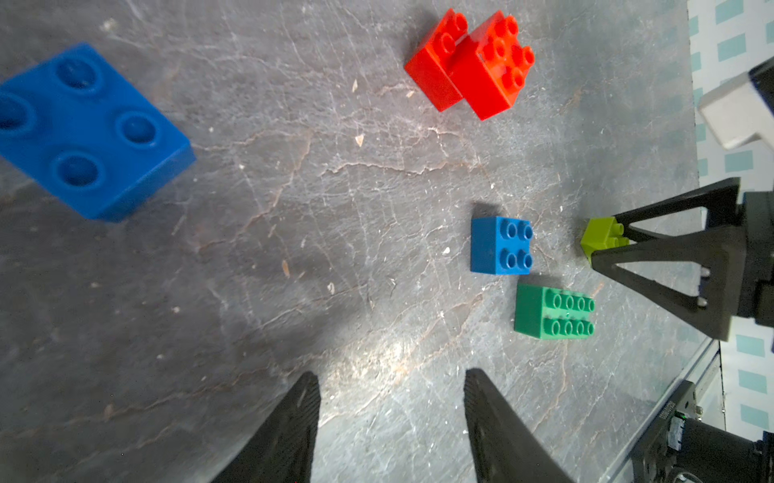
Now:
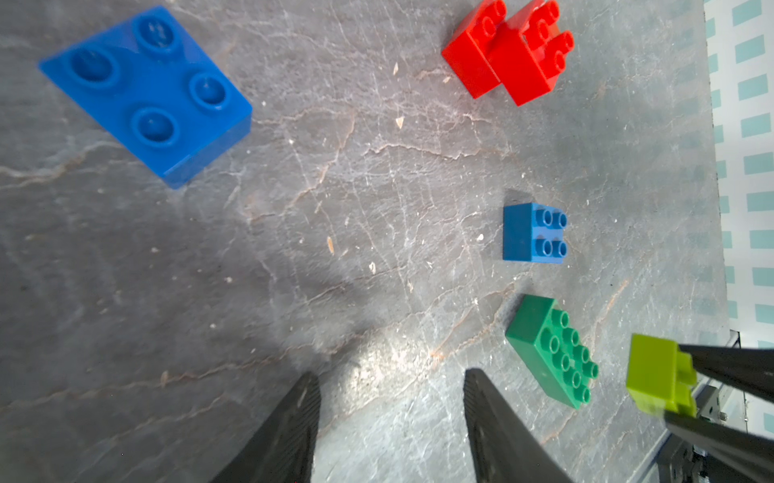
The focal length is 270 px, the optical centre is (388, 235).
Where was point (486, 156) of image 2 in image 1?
[453, 169]
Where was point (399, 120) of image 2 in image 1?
[359, 138]
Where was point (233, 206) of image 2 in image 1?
[180, 236]
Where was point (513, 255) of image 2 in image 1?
[480, 267]
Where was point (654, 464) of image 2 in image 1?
[629, 460]
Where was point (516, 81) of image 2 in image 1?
[477, 97]
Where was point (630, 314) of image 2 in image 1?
[604, 316]
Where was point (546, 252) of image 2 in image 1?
[509, 266]
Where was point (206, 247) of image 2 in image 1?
[150, 279]
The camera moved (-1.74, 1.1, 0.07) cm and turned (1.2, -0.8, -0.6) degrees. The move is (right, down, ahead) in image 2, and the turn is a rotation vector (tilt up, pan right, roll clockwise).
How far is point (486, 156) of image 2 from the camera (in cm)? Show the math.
Match in image 1: (453, 169)
Lens distortion: small
Without the rotation = (453, 169) rotated by (-1.2, 0.8, 0.6) degrees = (457, 175)
Shift in x = 457 − 486 = -29 px
Pixels from centre = 457 − 388 = 69 px
Depth = (focal length × move right − pixels from centre × move ahead) ÷ shift = (270 × (-1.74) − 69 × 0.07) ÷ (-29) = (-469.8 − 4.83) ÷ (-29) = -474.63 ÷ (-29) = 16.4 cm
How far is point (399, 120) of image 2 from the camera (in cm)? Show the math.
Match in image 1: (359, 138)
Lens distortion: small
Without the rotation = (359, 138) rotated by (-1.2, 0.8, 0.6) degrees = (364, 144)
Shift in x = 364 − 399 = -35 px
Pixels from centre = 364 − 388 = -24 px
Depth = (focal length × move right − pixels from centre × move ahead) ÷ shift = (270 × (-1.74) − (-24) × 0.07) ÷ (-35) = (-469.8 − (-1.68)) ÷ (-35) = -468.12 ÷ (-35) = 13.4 cm
